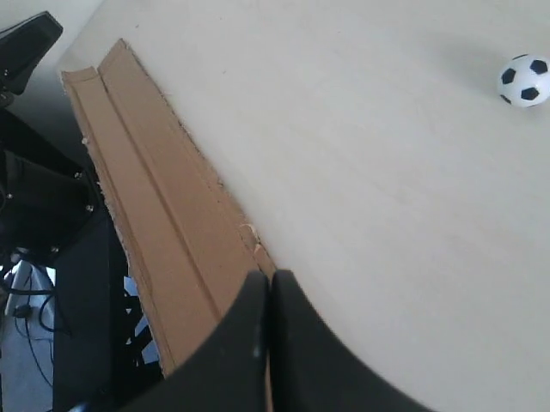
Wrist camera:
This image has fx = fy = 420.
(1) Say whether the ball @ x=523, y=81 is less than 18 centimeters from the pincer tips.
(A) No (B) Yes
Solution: A
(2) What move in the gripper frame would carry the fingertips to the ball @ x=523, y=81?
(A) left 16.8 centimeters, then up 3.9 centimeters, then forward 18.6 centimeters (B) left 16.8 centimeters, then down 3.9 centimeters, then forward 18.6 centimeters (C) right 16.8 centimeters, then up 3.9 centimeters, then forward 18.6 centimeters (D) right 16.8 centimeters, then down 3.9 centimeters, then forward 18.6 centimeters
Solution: C
